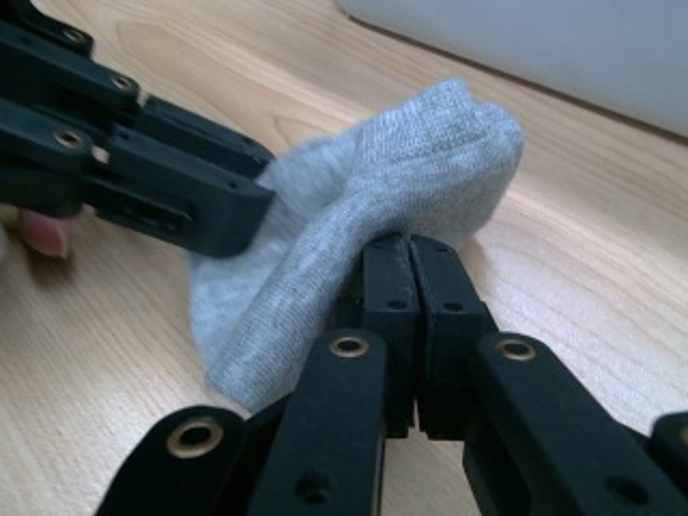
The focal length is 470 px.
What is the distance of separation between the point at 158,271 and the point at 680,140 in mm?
177

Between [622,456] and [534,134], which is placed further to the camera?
[534,134]

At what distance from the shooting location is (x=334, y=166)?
0.103 metres

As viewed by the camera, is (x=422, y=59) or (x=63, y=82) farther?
(x=422, y=59)

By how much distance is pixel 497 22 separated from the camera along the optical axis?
0.532ft

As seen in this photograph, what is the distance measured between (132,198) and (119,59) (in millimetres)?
149

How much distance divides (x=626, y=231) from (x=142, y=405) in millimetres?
147

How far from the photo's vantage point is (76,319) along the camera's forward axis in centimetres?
14.8

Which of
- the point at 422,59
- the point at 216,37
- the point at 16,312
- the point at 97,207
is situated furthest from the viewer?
the point at 216,37

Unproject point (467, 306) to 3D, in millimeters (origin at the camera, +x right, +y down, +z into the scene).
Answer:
(20, 8, 73)

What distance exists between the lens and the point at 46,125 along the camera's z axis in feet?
0.346

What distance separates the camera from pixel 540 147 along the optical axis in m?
0.157

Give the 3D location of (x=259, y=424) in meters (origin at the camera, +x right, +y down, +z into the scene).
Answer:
(-0.011, 0.021, 0.061)

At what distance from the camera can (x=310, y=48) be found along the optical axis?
0.209 meters

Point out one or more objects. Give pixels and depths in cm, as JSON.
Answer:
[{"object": "sock", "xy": [396, 162], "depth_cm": 9.0}]

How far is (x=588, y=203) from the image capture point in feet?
0.465

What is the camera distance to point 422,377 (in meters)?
0.076
